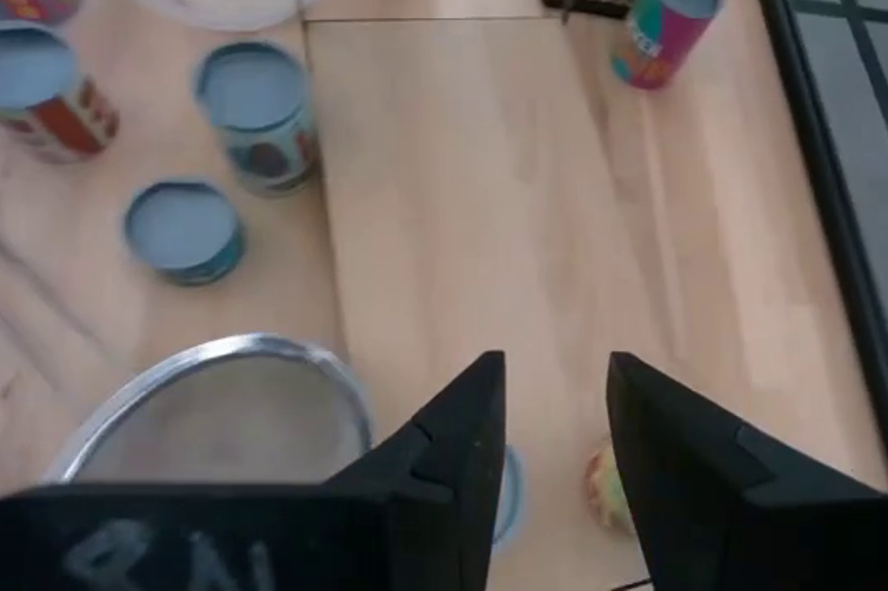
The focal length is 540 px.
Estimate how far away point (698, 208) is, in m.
0.453
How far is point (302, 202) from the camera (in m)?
0.387
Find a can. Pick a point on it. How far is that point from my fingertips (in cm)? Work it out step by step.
Where the fingertips would meet: at (555, 384), depth ≈ 10.9 cm
Can: at (44, 100), depth ≈ 31.7 cm
Ahead = object depth - fingertip depth = 31.7 - 10.9 = 20.8 cm
Right of the fingertips ≈ -28.2 cm
Down from the fingertips ≈ -13.2 cm
Total distance = √(ahead² + right² + down²) = √(20.8² + (-28.2)² + (-13.2)²) = 37.4 cm
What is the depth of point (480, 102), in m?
0.392
